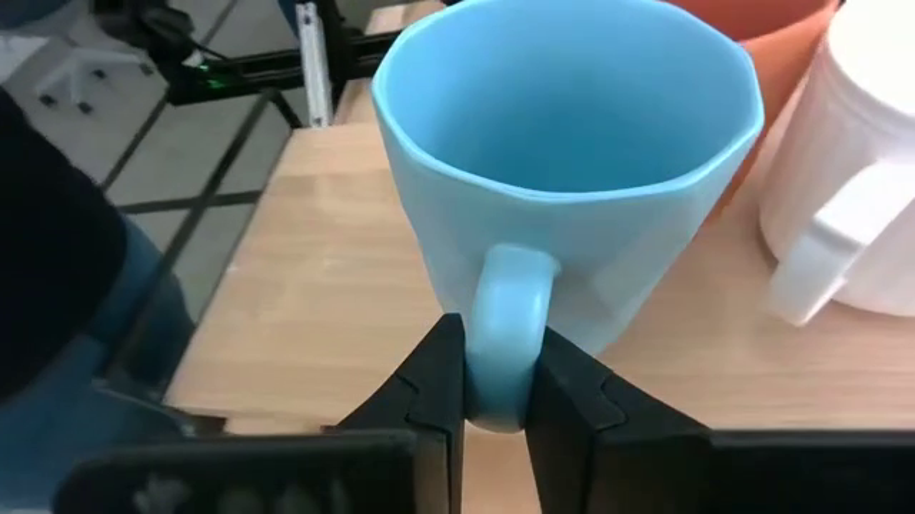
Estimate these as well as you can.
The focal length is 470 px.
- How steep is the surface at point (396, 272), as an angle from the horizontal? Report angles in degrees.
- About 0 deg.
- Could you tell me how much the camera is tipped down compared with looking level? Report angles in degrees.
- About 53 deg.
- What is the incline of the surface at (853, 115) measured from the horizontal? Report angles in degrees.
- About 88 deg.
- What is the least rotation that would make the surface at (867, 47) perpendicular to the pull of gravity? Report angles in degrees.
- About 3 deg.
